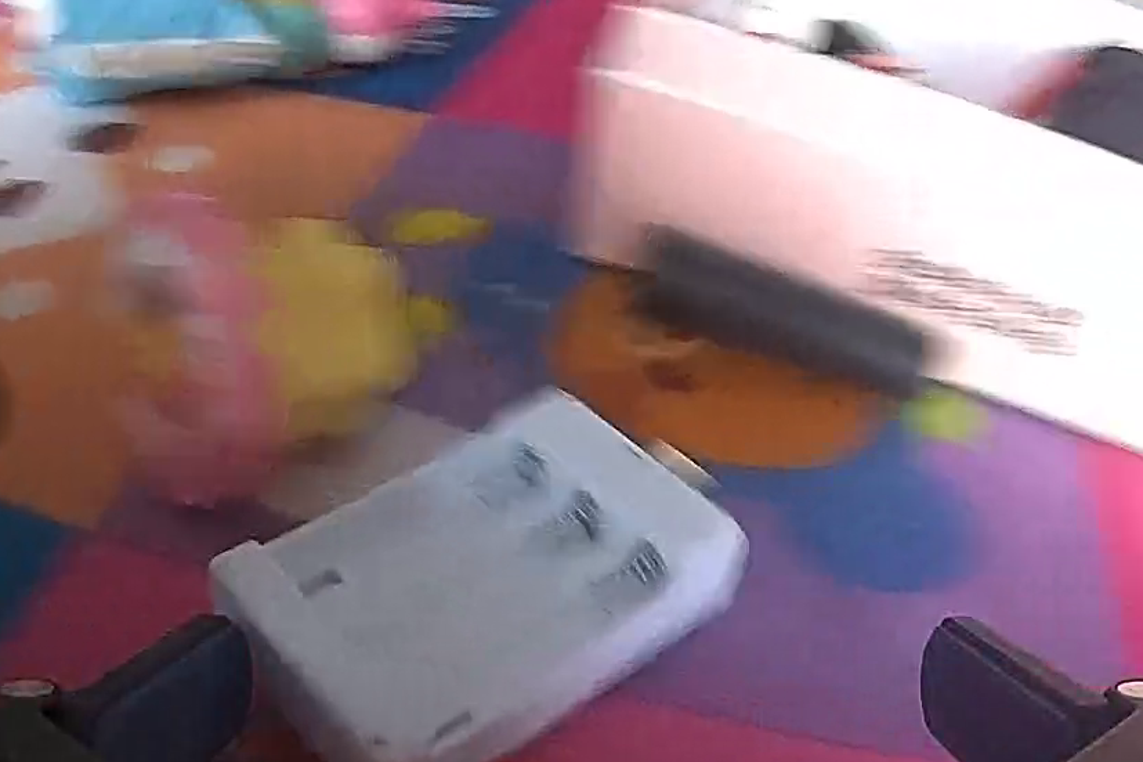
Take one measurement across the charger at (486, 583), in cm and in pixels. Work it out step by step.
Physical span ≈ 4.3 cm
Endpoints: (415, 468), (568, 715)
Apparent span = √((568 - 415)² + (715 - 468)²) = 291 px
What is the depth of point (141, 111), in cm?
30.7
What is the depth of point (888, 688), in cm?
16.8
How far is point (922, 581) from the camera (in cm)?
18.9
